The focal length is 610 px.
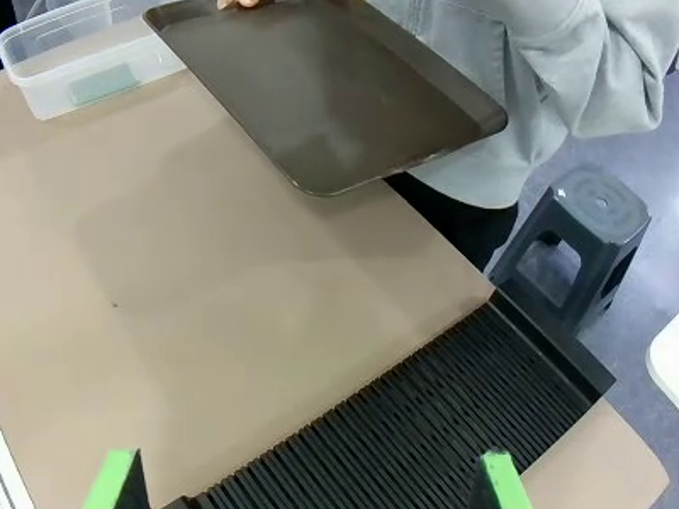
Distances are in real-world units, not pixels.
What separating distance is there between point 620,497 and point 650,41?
495 mm

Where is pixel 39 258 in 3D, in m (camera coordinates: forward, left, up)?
(0.734, 0.392, -0.001)

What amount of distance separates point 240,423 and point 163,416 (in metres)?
0.084

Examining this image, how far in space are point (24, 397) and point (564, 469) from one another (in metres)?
0.610

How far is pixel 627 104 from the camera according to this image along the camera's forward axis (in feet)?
1.974

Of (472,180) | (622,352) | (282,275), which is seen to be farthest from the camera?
(622,352)

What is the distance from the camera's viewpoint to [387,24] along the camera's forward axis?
0.748m

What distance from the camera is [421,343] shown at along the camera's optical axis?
27.67 inches

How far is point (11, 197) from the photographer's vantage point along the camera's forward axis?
0.796 metres

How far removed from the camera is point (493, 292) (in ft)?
2.373

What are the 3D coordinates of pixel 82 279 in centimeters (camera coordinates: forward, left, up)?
(72.1, 32.3, -2.8)

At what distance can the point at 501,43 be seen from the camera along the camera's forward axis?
2.256 ft

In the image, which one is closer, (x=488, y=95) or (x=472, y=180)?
(x=488, y=95)

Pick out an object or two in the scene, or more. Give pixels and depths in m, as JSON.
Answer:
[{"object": "rack", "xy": [401, 469], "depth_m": 0.586}]

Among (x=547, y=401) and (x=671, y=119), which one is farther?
(x=671, y=119)

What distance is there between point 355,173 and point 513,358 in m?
0.284

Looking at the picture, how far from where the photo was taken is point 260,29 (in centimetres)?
76.1

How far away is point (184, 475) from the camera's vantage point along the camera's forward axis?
58.0 cm
